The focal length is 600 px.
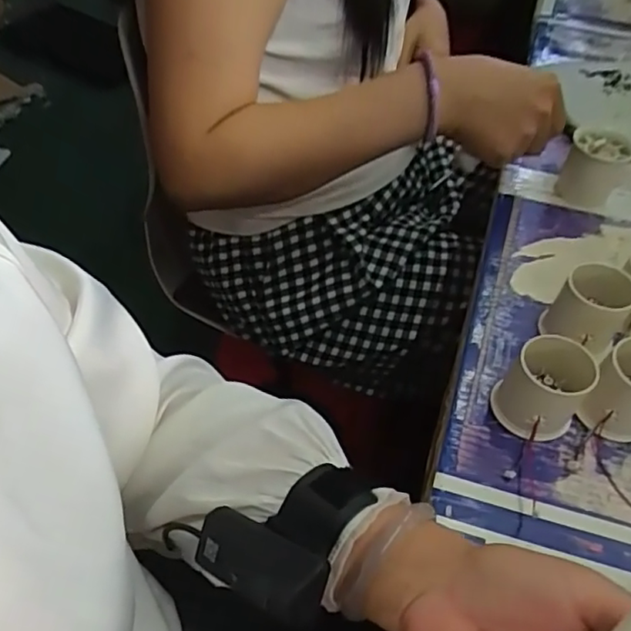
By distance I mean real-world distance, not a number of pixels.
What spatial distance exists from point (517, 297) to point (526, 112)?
142 millimetres

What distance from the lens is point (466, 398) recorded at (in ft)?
1.451

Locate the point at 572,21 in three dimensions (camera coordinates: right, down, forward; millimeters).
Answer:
(329, -361, 883)

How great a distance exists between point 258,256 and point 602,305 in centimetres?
36.7

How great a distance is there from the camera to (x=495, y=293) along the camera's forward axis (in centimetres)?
52.5

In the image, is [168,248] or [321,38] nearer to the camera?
[321,38]

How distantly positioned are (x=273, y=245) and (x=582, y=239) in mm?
309

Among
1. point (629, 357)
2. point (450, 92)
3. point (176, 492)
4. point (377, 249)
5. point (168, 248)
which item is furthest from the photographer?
point (168, 248)

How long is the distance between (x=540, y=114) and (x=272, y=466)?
38.6cm

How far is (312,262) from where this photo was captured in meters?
0.696

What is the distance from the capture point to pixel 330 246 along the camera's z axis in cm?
69.4

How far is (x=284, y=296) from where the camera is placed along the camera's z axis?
699 millimetres

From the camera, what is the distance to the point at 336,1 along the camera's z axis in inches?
22.07

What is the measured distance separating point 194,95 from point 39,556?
0.416 meters

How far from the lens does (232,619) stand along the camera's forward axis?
0.372 m

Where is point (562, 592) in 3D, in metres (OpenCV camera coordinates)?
(0.102, 0.114, 0.231)

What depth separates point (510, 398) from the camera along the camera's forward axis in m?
0.418

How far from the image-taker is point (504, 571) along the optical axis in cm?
24.7

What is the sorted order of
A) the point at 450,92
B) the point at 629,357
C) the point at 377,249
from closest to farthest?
the point at 629,357 < the point at 450,92 < the point at 377,249

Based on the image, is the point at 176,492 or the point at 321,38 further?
the point at 321,38

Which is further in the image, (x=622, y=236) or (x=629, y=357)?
(x=622, y=236)

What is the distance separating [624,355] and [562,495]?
0.368 ft

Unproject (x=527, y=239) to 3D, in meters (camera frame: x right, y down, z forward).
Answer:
(0.191, -0.061, 0.576)
